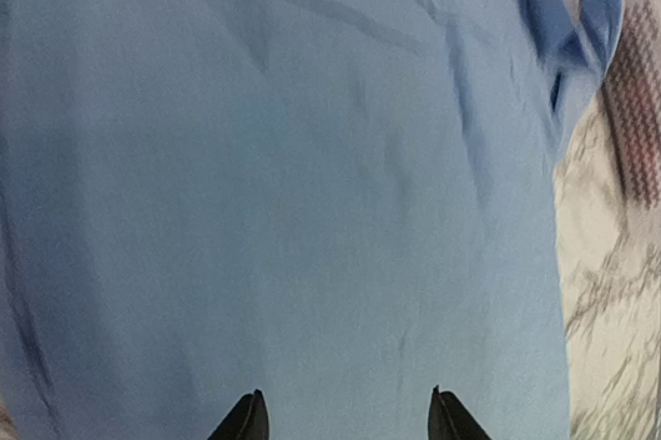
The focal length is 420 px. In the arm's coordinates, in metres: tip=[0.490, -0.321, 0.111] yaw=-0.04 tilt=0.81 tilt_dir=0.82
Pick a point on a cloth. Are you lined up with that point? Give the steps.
Cloth: at (257, 124)
Where the gripper would land, going straight down: (226, 347)
Error right in the picture ≈ 0.014 m
Error up in the picture ≈ 0.101 m
Picture right, in the arm's axes = (cos(yaw), sin(yaw)) = (cos(-0.04), sin(-0.04)) = (0.999, -0.040)
Picture up, in the arm's axes = (-sin(yaw), cos(yaw)) = (0.040, 0.999)
Move = error right * picture right + error up * picture up = 0.014 * (0.999, -0.040) + 0.101 * (0.040, 0.999) = (0.018, 0.100) m
New position = tip + move = (0.490, -0.321) + (0.018, 0.100) = (0.508, -0.221) m
Length of the move = sqrt(0.018^2 + 0.100^2) = 0.102 m
Lined up (within 0.02 m)? 0.102 >= 0.02, so no
